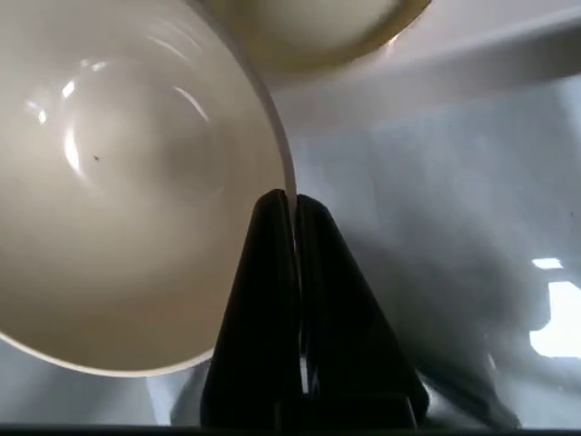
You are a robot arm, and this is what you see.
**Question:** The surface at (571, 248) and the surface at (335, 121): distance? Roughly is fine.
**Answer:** 38 centimeters

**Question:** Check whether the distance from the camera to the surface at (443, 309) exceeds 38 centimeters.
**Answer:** Yes

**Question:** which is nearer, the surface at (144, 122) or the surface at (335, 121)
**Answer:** The surface at (144, 122)

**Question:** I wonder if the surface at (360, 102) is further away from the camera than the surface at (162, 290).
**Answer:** Yes

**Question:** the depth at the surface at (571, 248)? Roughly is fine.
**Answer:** 58 centimeters

